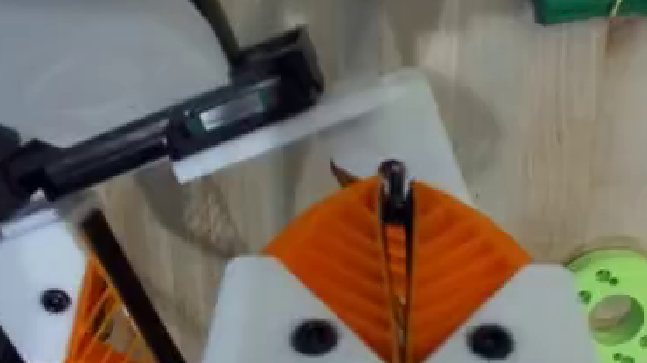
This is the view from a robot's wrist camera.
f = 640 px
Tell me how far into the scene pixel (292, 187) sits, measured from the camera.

About 41.0 cm.

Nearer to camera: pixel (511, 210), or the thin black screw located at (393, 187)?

The thin black screw located at (393, 187).

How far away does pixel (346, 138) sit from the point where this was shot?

About 21.4 cm.

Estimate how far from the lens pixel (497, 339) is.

About 13.9 cm.

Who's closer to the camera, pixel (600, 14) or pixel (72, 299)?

Pixel (72, 299).

